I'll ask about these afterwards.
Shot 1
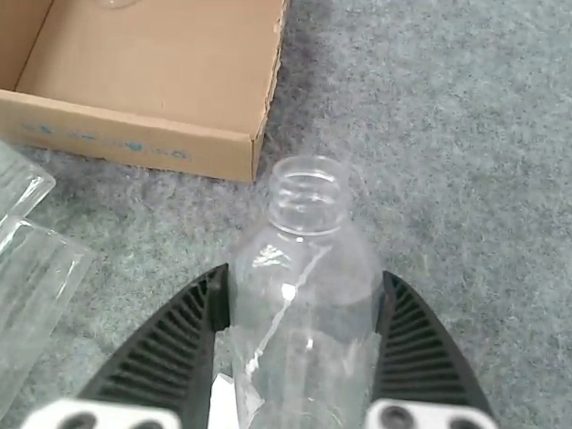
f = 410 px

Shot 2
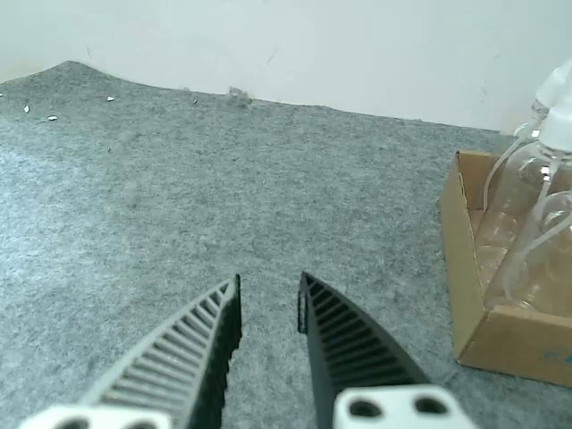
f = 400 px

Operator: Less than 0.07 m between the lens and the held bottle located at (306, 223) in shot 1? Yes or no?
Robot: no
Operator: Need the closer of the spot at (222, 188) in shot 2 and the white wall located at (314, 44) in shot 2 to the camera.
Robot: spot at (222, 188) in shot 2
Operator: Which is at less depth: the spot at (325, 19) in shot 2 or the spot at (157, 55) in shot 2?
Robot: spot at (325, 19) in shot 2
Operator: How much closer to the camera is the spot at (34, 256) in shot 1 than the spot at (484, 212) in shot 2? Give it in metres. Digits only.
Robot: 0.104
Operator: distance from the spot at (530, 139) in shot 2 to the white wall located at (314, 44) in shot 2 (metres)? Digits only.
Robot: 0.271
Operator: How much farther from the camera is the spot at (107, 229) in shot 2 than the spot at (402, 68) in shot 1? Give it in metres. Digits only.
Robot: 0.049
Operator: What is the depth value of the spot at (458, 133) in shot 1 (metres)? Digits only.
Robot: 0.260
